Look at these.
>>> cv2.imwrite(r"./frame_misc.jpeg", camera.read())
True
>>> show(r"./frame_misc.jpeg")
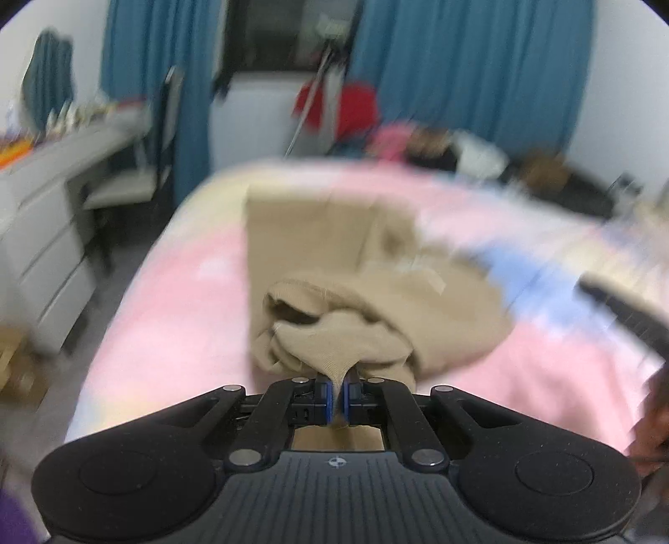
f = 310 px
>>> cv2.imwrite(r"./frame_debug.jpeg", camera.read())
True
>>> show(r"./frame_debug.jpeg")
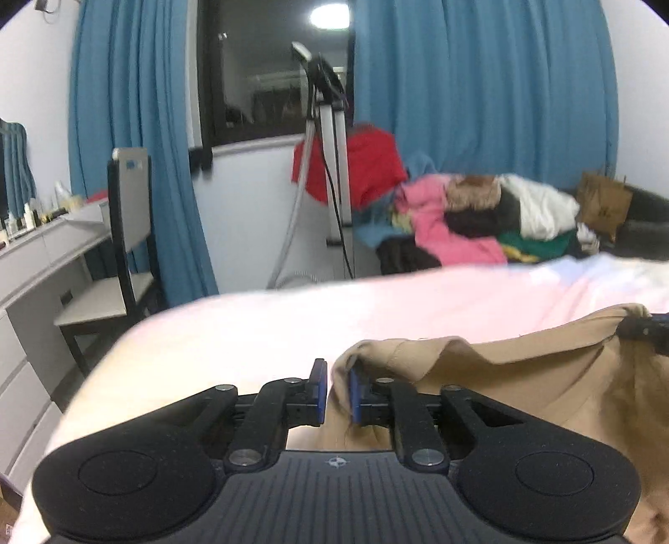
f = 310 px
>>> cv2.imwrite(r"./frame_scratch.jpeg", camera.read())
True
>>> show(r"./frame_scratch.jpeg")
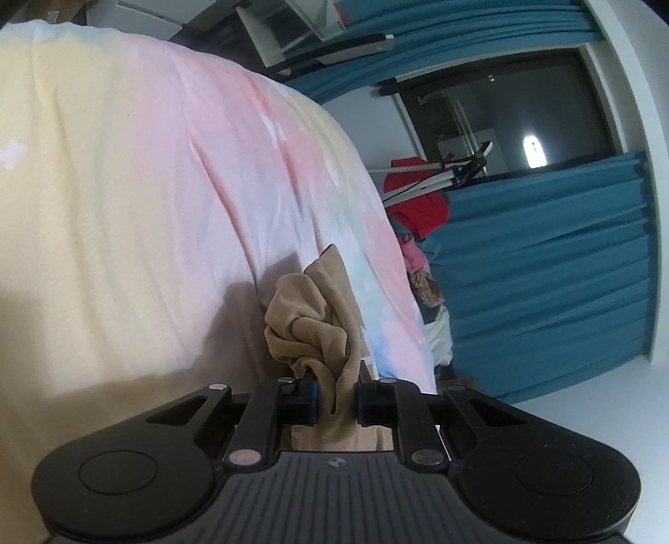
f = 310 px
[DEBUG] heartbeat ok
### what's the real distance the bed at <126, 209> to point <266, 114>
286mm.

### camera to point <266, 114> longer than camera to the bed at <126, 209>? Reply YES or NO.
YES.

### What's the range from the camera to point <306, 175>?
418mm.

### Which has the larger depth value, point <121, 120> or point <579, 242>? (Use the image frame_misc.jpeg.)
Point <121, 120>.

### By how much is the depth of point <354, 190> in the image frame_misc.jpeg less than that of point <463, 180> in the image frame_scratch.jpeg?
603mm.

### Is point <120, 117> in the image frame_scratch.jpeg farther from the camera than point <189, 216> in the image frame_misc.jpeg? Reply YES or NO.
NO.

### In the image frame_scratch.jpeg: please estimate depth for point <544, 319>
1782mm.

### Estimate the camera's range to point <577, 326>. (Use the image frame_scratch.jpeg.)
1744mm.

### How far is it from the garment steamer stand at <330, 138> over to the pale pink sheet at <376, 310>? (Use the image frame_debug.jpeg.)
781mm.

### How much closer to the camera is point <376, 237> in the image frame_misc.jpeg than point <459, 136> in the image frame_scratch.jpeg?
1240mm.

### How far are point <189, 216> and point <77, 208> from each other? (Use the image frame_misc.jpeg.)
1419mm.

